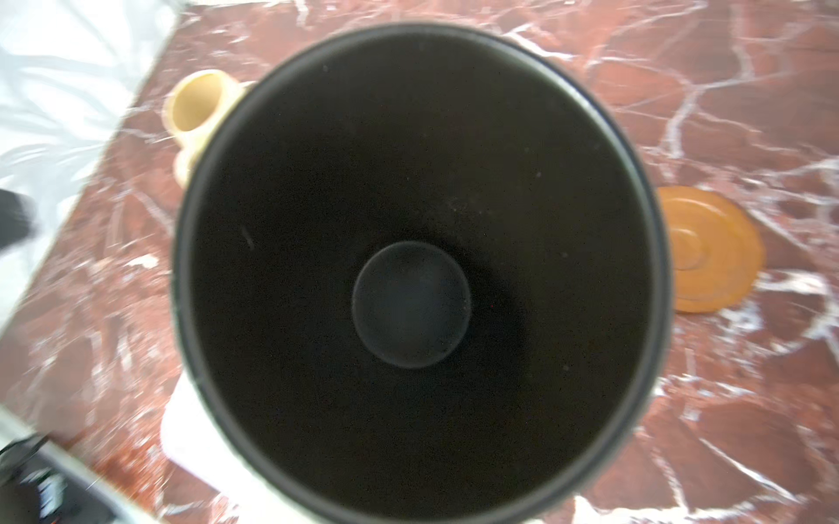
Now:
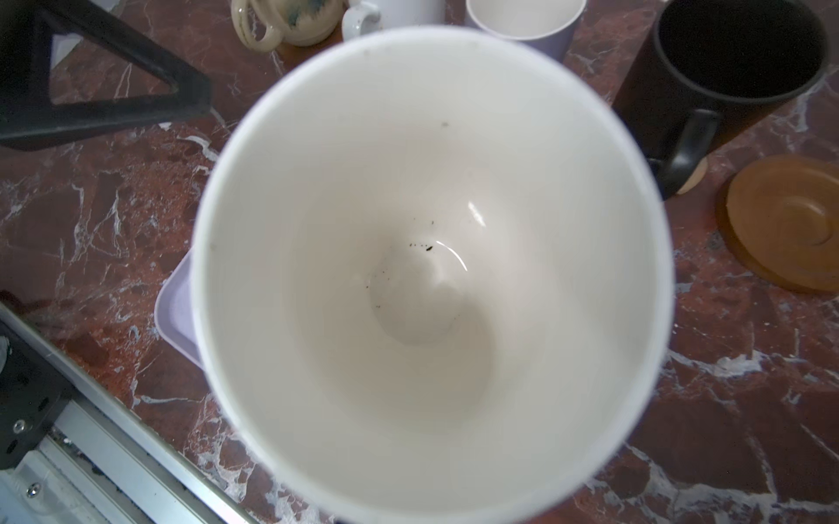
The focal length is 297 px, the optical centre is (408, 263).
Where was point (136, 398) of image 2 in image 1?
[162, 510]
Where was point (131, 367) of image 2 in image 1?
[153, 484]
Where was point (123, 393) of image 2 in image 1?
[150, 508]
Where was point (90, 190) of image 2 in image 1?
[101, 334]
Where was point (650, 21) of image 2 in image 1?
hidden
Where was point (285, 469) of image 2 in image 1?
moved
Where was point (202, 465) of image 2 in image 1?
out of view
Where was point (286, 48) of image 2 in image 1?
hidden
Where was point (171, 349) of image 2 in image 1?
[182, 463]
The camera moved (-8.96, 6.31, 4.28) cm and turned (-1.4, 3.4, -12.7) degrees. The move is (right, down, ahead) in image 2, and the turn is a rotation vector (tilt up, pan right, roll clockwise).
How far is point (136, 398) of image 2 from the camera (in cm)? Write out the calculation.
In image 1: (162, 510)
Lens distortion: small, but non-square pixels can throw off triangulation
Depth ≈ 26.1 cm
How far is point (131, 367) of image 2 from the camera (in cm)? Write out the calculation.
In image 1: (153, 484)
Lens distortion: small, but non-square pixels can throw off triangulation
Depth ≈ 27.0 cm
